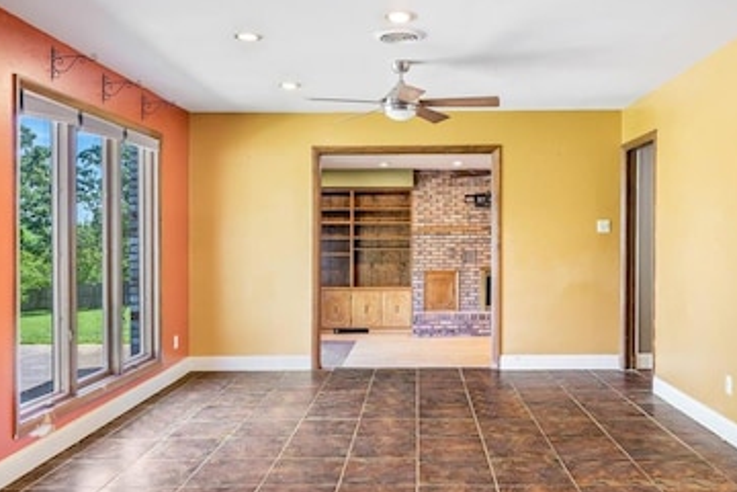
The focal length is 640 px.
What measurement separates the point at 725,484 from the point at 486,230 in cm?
727

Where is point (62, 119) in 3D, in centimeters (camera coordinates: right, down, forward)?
(-191, -80, 429)

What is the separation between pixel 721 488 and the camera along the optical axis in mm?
3208

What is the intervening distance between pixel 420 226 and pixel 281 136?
4.47 metres

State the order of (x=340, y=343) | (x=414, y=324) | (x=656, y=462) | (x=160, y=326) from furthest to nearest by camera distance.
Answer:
(x=414, y=324) → (x=340, y=343) → (x=160, y=326) → (x=656, y=462)

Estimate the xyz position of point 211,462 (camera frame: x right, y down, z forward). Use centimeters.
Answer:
(-91, 129, 394)

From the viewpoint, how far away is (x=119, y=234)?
207 inches

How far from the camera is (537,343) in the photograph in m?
6.30

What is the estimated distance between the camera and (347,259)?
10862 mm

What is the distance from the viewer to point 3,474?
12.0ft

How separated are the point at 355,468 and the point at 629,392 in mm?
2771

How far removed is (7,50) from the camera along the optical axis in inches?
147

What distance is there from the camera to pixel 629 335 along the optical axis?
6.16 metres

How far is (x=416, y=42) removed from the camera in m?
4.01

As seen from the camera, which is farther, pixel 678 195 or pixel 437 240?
pixel 437 240

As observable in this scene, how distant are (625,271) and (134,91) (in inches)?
185

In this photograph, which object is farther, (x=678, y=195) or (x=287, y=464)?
(x=678, y=195)

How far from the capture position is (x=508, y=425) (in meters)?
4.46

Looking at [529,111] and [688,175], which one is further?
[529,111]

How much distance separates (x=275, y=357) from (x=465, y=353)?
7.31 ft

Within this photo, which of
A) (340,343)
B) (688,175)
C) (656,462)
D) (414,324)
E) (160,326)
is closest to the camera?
(656,462)

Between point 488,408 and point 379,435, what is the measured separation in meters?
1.03

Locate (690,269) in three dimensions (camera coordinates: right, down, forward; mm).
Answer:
(2426, 177, 4609)
